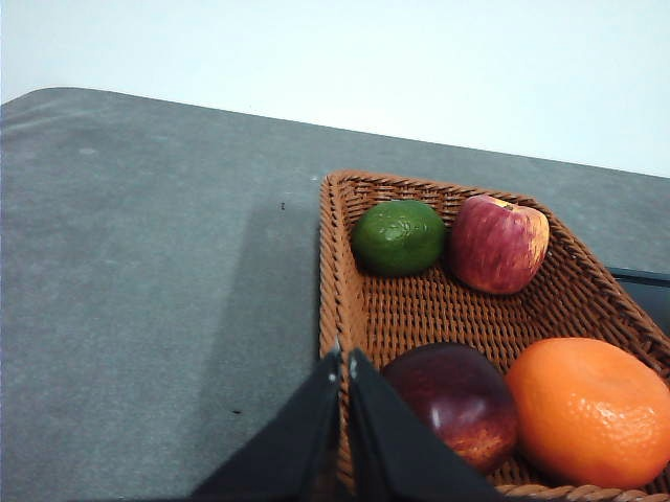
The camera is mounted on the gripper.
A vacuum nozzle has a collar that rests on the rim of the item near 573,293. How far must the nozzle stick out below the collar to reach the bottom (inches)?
about 2.1 inches
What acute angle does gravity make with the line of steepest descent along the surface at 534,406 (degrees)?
about 29 degrees
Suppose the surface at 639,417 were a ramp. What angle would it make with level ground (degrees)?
about 26 degrees
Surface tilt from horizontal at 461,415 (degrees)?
about 33 degrees
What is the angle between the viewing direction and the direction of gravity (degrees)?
about 59 degrees
